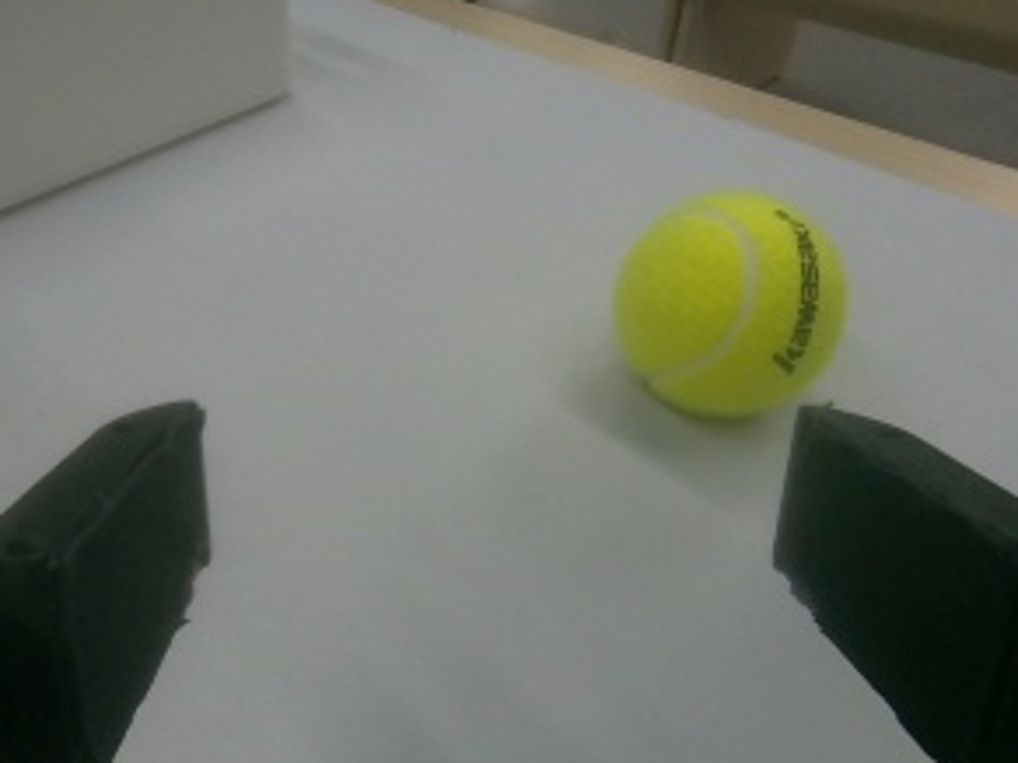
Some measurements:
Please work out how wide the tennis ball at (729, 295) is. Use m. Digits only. 0.062
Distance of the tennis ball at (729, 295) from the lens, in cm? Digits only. 20.8
